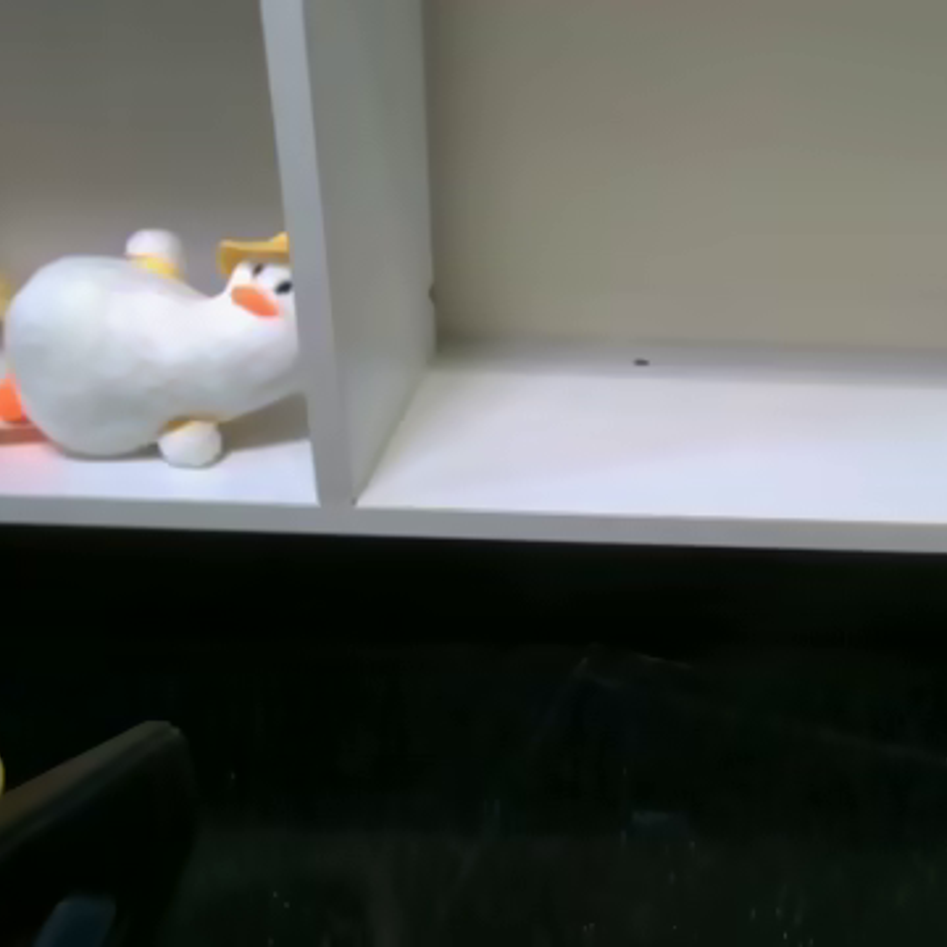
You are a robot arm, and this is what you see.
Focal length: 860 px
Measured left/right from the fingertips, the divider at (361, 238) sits 10 cm to the left.
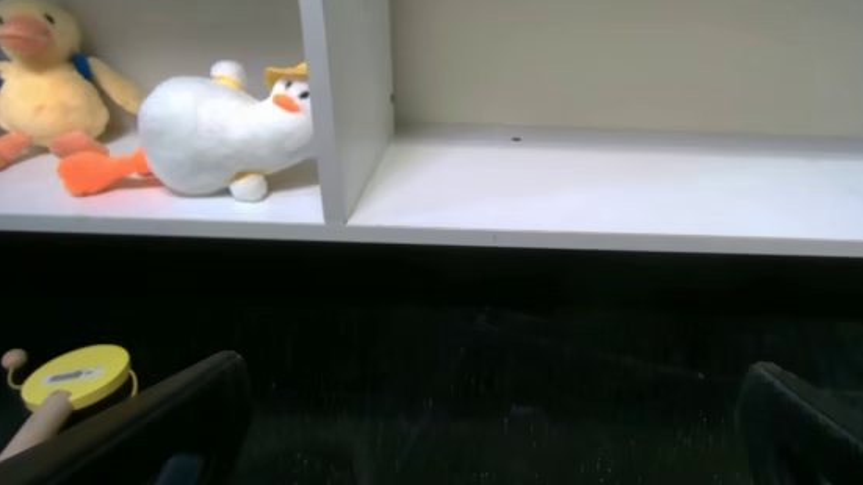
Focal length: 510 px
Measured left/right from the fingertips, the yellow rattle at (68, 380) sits 25 cm to the left.
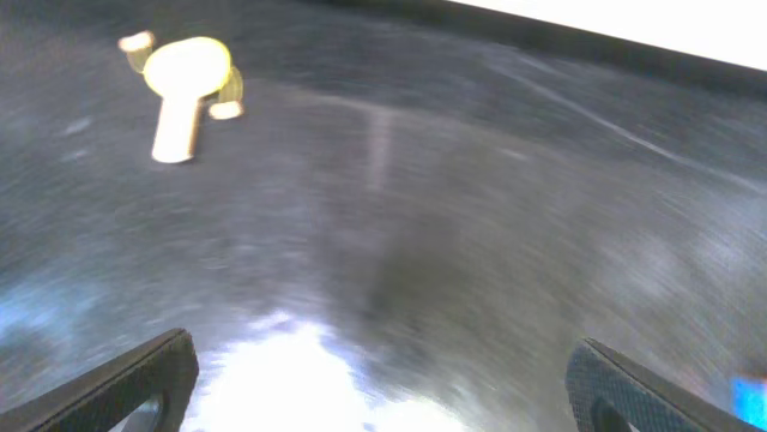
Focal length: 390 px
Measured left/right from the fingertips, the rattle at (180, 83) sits 16 cm to the left.
